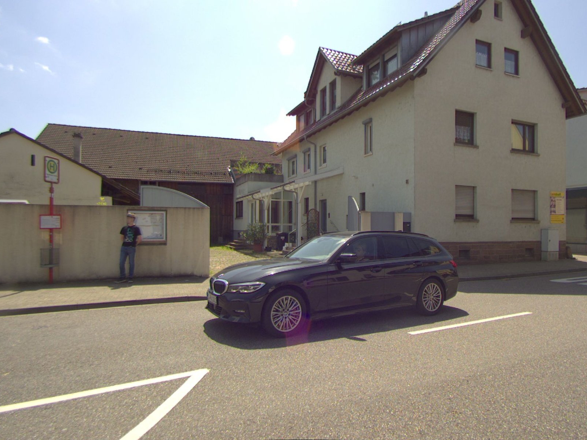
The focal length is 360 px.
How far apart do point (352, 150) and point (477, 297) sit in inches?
429

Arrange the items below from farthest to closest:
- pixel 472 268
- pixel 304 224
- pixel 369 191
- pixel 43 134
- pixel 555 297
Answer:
pixel 43 134 → pixel 304 224 → pixel 369 191 → pixel 472 268 → pixel 555 297

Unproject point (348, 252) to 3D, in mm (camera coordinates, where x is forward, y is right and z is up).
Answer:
(7365, 1128, -636)

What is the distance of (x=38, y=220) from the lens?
9.07 metres

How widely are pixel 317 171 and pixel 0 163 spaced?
14899 mm

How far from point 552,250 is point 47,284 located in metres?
19.0

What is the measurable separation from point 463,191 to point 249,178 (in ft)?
48.6

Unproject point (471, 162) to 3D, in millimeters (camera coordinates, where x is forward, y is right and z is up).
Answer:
(14573, 7305, 2262)

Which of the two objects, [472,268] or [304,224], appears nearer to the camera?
[472,268]

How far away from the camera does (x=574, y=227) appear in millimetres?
20565

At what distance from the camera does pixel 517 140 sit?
53.1ft

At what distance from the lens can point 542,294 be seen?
8088mm

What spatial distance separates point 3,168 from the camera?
639 inches

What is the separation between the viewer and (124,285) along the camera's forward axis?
902cm

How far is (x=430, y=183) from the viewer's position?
1375 centimetres

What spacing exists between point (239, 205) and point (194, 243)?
1736 cm

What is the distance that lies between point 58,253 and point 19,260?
816 millimetres

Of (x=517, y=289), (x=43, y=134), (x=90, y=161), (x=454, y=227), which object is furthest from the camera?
(x=43, y=134)

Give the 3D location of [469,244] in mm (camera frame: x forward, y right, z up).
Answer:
(14494, 7192, -974)

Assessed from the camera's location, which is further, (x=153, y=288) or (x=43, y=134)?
(x=43, y=134)

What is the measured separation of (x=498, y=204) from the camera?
15.1 meters

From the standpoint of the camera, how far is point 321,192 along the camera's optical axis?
802 inches

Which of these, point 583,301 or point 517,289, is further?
point 517,289
